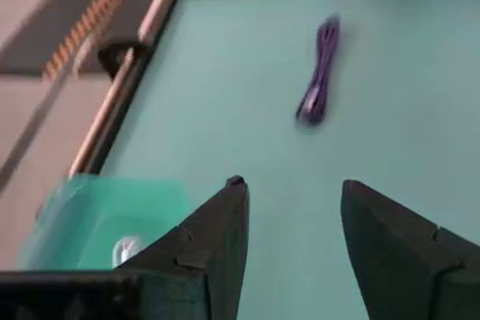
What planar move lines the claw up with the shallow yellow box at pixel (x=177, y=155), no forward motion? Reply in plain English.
I can't spot any shallow yellow box.

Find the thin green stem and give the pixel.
I can't spot any thin green stem.

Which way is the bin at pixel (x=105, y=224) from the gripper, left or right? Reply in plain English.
It's left for the bin at pixel (x=105, y=224).

